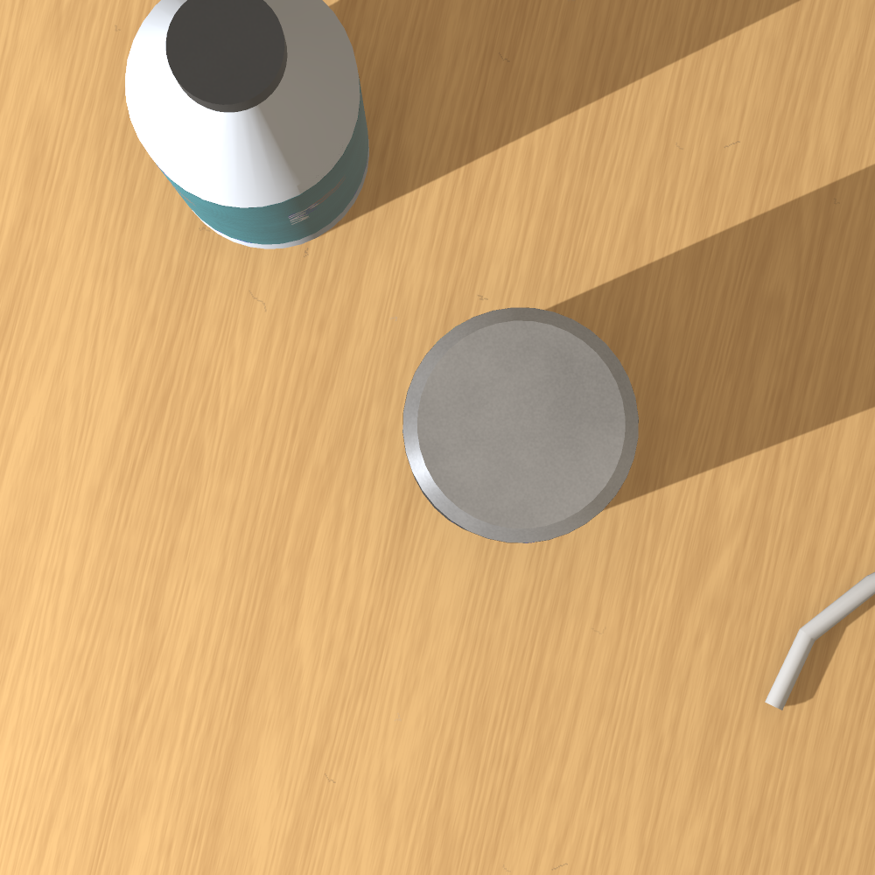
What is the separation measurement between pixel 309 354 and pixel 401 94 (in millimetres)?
90

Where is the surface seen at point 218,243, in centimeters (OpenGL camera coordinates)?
(-7.1, 6.3, -86.5)

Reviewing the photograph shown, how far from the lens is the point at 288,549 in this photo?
86.2 centimetres

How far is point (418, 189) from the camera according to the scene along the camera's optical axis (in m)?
0.866

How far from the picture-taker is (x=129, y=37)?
86.7 cm

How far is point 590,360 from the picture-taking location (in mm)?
742

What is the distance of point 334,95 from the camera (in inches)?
28.32

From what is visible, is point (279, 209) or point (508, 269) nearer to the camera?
point (279, 209)

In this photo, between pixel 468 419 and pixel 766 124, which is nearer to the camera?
pixel 468 419

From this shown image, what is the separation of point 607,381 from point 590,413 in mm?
10

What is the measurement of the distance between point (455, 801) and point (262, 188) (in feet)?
0.770

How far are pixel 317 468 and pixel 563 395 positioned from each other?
144 millimetres

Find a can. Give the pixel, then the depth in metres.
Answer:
(520, 425), 0.741 metres

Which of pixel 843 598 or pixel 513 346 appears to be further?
pixel 843 598

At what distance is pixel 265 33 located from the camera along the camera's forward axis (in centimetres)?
67.2

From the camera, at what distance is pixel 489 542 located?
0.862 metres

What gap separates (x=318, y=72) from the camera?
2.331 feet

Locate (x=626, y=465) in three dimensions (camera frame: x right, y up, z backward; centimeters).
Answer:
(5.3, -0.8, -74.4)
